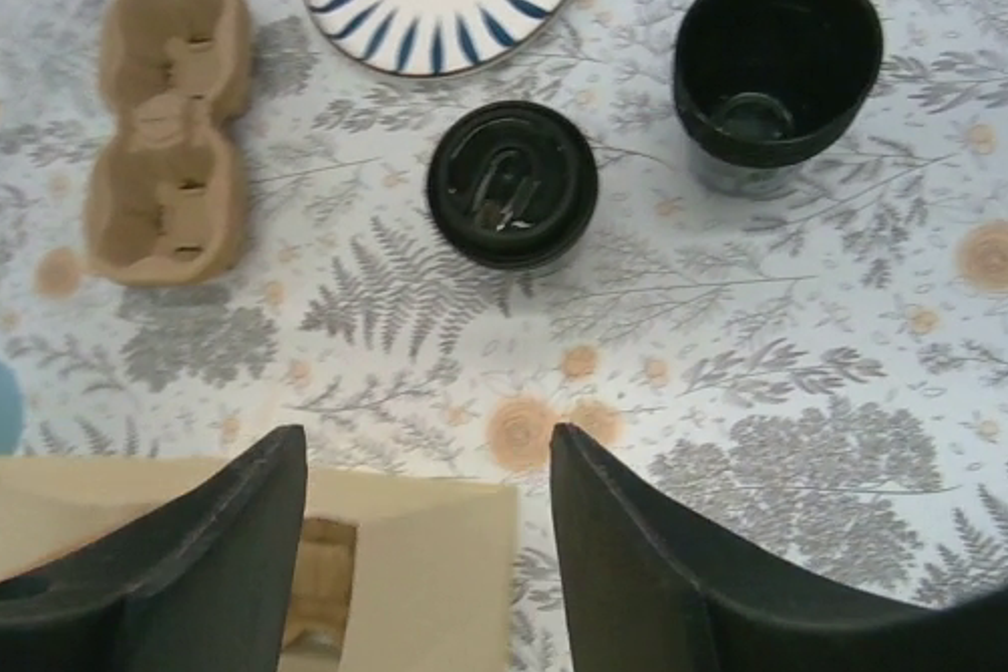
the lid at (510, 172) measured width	0.09 m
